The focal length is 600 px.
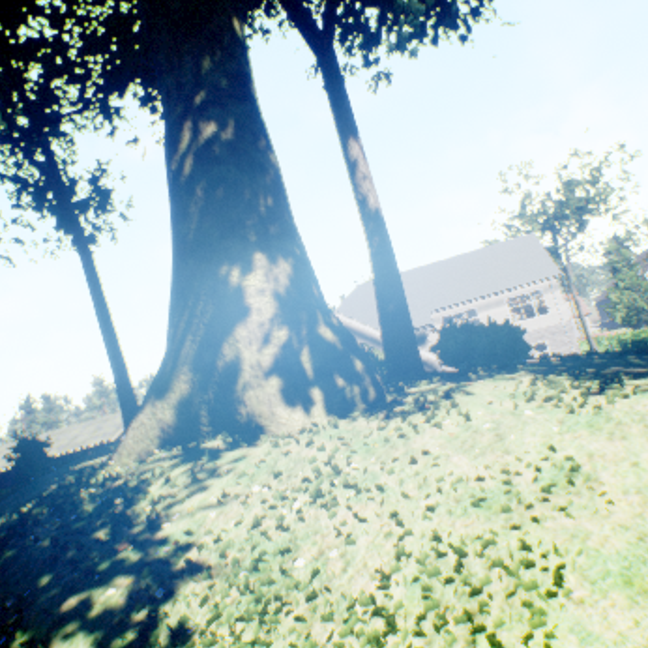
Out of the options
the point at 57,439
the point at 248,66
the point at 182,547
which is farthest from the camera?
the point at 57,439

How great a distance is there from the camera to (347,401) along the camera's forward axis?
948cm

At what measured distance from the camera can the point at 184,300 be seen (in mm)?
9741

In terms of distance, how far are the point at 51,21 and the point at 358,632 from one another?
64.5ft

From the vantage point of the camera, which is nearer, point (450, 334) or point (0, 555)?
point (0, 555)

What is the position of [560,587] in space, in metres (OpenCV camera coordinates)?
(1.66, 1.83, 4.41)

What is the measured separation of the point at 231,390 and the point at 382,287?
617 centimetres

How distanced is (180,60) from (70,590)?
7876 millimetres

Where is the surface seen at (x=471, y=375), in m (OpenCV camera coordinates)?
(2.69, 0.91, 11.20)

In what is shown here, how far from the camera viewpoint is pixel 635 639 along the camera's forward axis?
3866mm

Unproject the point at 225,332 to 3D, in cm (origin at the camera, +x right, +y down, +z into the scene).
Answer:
(-151, 10, 914)

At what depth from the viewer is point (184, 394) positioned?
9738 mm

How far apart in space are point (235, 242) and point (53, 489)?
17.6 ft

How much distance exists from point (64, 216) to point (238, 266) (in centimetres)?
1701

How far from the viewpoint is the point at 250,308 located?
9132mm

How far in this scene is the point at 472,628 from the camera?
4.17m

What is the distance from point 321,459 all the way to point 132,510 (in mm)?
2488

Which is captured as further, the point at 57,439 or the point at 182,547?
the point at 57,439

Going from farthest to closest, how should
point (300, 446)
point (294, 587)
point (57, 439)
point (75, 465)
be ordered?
point (57, 439) > point (75, 465) > point (300, 446) > point (294, 587)

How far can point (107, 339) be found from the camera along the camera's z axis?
75.0ft

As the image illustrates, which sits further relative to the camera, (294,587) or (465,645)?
(294,587)

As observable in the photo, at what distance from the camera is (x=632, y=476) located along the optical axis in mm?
5645

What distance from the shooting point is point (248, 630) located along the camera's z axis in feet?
16.0
